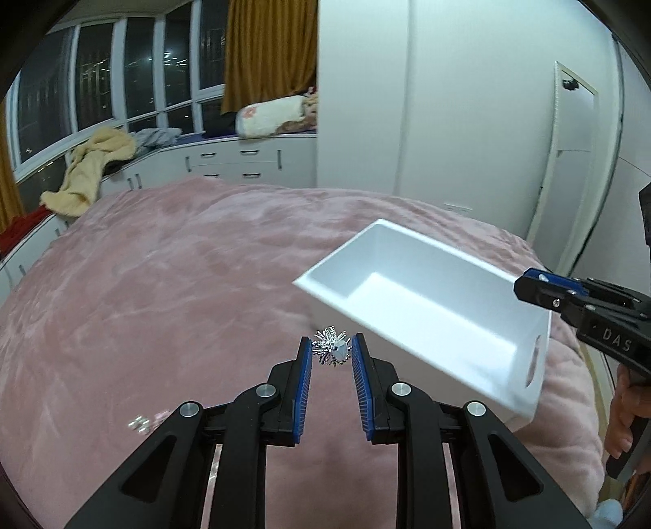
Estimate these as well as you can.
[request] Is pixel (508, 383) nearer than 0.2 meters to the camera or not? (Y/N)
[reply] N
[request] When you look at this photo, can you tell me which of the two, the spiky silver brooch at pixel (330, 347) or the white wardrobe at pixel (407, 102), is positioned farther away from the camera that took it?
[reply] white wardrobe
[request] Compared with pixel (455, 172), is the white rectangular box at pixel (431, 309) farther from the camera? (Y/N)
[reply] N
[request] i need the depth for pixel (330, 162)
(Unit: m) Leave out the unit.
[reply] 1.083
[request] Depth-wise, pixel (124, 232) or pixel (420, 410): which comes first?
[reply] pixel (420, 410)
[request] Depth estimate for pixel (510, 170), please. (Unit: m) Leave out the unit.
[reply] 0.955
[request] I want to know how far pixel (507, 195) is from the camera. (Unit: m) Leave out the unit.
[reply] 1.049
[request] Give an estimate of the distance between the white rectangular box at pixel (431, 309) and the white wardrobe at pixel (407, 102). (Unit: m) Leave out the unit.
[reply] 1.040
